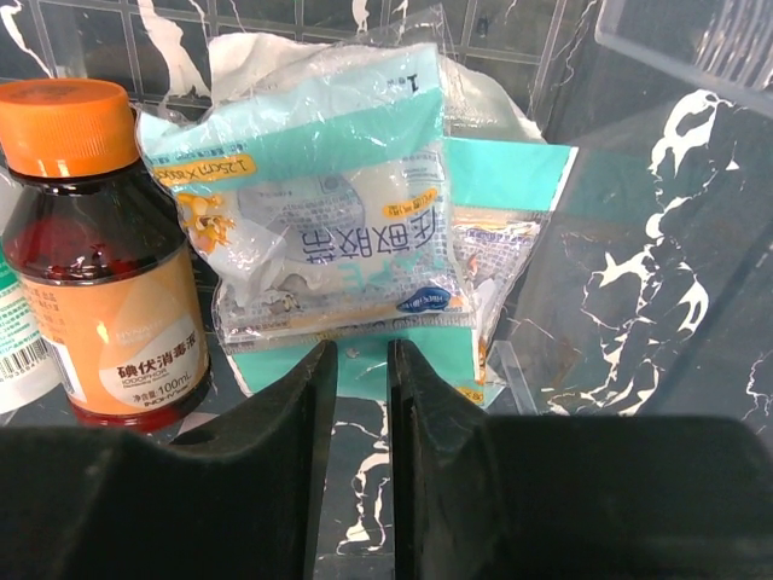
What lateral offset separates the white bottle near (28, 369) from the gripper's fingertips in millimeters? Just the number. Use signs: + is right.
-102
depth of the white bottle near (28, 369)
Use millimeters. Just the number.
144
